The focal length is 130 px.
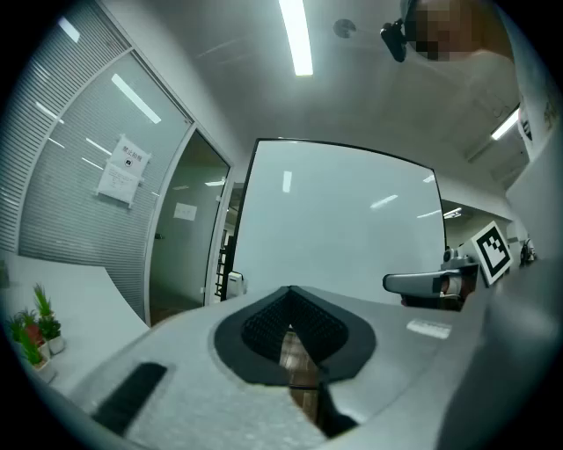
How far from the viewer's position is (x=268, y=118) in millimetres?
1891

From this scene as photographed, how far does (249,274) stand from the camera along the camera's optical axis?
54.3 centimetres

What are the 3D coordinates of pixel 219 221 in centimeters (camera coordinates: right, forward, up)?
(-95.6, 186.2, 5.4)

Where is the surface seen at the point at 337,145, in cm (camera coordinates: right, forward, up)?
(29.2, 63.4, 43.4)

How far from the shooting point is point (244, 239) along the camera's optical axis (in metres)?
0.57

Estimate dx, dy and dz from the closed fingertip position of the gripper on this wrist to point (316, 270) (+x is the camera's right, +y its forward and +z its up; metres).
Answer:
(0.126, 0.414, -0.136)

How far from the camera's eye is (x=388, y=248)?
509 mm

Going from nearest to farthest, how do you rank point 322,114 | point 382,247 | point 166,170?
point 382,247, point 166,170, point 322,114

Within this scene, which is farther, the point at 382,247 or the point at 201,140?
the point at 201,140

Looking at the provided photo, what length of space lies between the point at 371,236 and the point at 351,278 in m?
0.20

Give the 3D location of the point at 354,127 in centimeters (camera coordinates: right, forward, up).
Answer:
(122.3, 181.9, 168.5)

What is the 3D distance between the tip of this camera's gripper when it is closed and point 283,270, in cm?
44.8

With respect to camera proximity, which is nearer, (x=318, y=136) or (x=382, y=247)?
(x=382, y=247)

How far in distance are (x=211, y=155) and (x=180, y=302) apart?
6.665ft

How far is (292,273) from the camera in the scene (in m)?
0.53

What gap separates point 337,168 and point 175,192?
5.135 feet

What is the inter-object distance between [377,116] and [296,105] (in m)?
1.38

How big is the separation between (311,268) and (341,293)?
17.0 centimetres

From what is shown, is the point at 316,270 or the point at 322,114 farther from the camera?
the point at 322,114

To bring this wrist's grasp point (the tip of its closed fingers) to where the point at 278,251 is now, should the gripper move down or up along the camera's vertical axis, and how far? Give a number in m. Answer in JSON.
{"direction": "down", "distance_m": 0.062}

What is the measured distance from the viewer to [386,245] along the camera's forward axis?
0.51m

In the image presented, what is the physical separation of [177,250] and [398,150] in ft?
13.02

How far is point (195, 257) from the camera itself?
1582mm

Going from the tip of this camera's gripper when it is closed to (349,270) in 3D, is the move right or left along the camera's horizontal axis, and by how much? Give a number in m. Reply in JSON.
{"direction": "right", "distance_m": 0.269}

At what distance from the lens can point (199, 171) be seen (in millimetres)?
1457

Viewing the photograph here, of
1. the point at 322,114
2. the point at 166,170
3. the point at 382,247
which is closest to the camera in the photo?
the point at 382,247

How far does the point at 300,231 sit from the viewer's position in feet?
1.84
